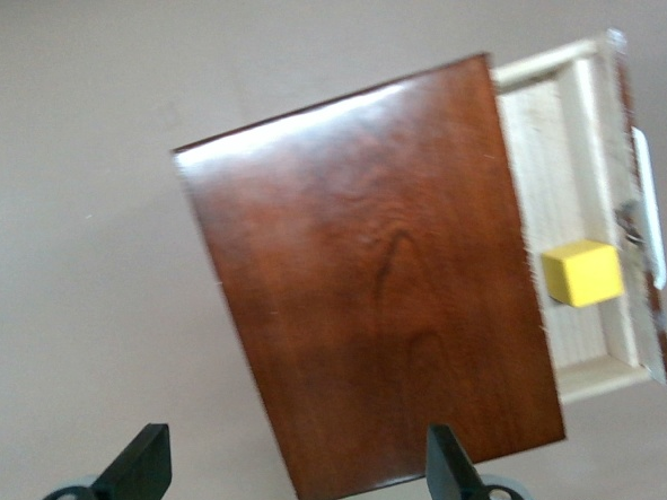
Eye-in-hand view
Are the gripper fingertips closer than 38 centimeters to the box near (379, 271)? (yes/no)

Yes.

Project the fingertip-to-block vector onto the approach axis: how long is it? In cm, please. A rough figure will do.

24 centimeters.

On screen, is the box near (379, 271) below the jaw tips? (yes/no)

No.

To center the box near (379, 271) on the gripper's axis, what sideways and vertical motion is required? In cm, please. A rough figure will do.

Right by 5 centimeters, then up by 5 centimeters.

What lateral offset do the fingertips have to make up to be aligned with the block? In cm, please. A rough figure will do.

Right by 25 centimeters.

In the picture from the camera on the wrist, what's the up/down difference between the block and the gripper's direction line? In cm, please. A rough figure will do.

Up by 4 centimeters.

